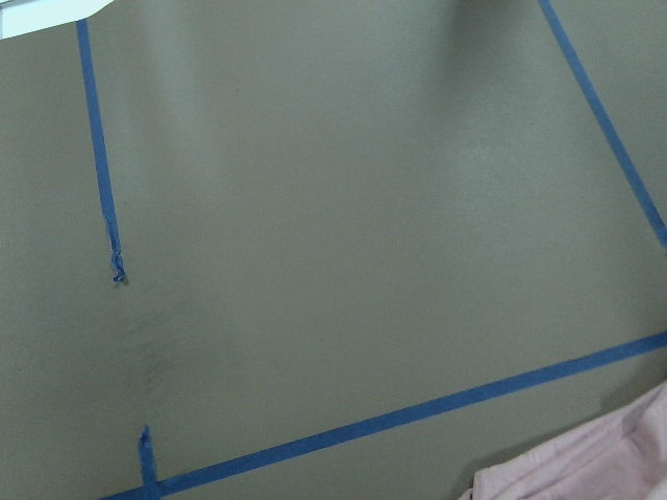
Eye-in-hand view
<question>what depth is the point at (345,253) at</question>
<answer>Its depth is about 36.1 cm.</answer>
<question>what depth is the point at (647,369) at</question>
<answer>Its depth is about 33.2 cm.</answer>
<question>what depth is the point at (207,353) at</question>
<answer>Its depth is about 34.4 cm.</answer>
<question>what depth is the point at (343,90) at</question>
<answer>Its depth is about 40.3 cm.</answer>
